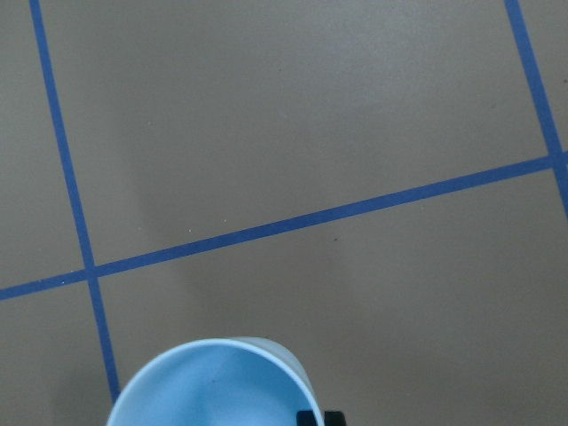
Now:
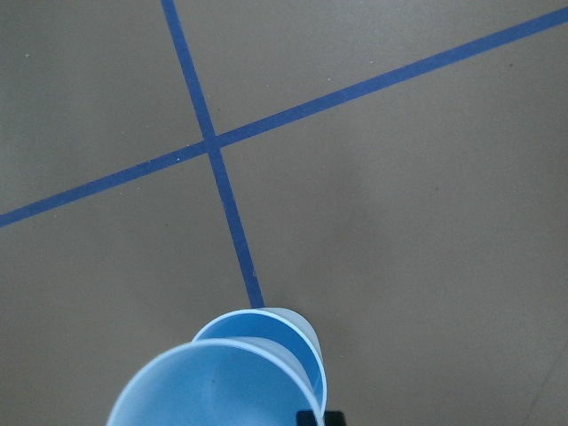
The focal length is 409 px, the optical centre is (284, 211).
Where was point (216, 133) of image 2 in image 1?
[96, 264]
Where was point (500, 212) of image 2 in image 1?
[314, 362]
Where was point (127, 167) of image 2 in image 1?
[21, 283]
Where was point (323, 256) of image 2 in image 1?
hidden
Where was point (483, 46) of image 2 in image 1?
[316, 219]
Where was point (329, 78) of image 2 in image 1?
[191, 229]
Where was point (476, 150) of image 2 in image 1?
[301, 308]
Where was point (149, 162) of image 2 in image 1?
[39, 282]
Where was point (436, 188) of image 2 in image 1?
[266, 336]
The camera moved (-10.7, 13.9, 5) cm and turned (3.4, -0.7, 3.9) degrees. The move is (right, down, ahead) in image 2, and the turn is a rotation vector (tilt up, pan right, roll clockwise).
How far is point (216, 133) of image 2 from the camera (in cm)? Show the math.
Same point in image 1: (96, 264)
Lens distortion: small
Without the rotation = (96, 264) rotated by (-3.4, 0.7, -3.9) degrees = (105, 301)
Parallax in y = 301 − 133 = 168 px
Pixels from centre = 301 − 211 = 90 px
Depth = (focal length × move down − pixels from centre × move ahead) ÷ parallax = (409 × 13.9 − 90 × 5) ÷ 168 = (5685.1 − 450) ÷ 168 = 5235.1 ÷ 168 = 31.2 cm
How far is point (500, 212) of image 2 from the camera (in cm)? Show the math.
Same point in image 1: (314, 362)
Lens distortion: small
Without the rotation = (314, 362) rotated by (-3.4, 0.7, -3.9) degrees = (331, 388)
Parallax in y = 388 − 212 = 176 px
Pixels from centre = 388 − 211 = 177 px
Depth = (focal length × move down − pixels from centre × move ahead) ÷ parallax = (409 × 13.9 − 177 × 5) ÷ 176 = (5685.1 − 885) ÷ 176 = 4800.1 ÷ 176 = 27.3 cm
